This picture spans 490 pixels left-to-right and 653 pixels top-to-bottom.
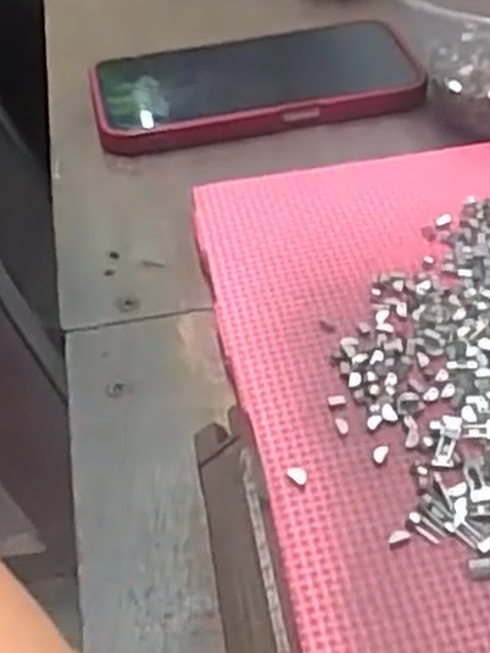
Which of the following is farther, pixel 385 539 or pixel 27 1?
pixel 27 1

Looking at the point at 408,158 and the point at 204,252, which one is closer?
the point at 204,252

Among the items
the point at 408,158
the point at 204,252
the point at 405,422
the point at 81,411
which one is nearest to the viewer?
the point at 405,422

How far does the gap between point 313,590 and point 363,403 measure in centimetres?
7.0

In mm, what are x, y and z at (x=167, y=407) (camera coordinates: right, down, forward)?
(-28, 30, 329)

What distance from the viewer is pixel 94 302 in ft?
1.224

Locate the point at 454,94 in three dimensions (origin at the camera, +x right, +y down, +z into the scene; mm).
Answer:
(99, -109, 421)

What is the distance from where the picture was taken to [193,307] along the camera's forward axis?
0.365m

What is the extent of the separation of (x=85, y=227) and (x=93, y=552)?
16.9cm

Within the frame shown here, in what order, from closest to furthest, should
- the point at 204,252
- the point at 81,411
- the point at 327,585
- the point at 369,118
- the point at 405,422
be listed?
the point at 327,585
the point at 405,422
the point at 81,411
the point at 204,252
the point at 369,118

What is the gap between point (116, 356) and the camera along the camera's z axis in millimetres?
348

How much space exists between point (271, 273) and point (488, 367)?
3.71 inches

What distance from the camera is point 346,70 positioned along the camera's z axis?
1.614 ft

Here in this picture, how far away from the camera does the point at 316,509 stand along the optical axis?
0.277 metres

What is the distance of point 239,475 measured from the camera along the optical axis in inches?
11.15

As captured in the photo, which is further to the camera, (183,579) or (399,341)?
(399,341)

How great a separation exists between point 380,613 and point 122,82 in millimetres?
314

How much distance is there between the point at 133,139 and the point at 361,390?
0.647 ft

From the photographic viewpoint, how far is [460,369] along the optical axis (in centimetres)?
30.9

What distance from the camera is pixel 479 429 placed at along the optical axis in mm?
290

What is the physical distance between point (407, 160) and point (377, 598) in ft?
0.720

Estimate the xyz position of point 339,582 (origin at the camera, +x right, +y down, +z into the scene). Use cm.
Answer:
(2.8, 7.5, 26.0)

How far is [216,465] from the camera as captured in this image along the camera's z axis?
295 millimetres
